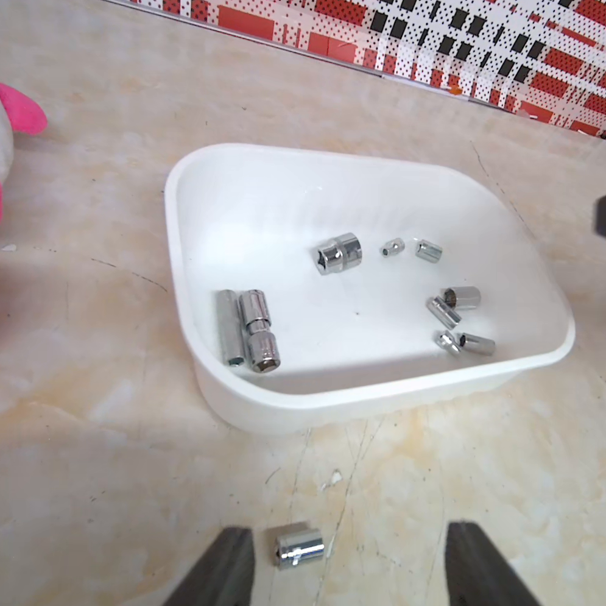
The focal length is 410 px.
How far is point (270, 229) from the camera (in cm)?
29.5
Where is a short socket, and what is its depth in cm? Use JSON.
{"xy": [339, 252], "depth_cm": 29.4}
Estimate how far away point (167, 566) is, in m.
0.18
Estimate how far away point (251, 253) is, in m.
0.29
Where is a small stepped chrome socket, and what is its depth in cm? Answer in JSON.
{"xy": [429, 252], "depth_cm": 34.8}
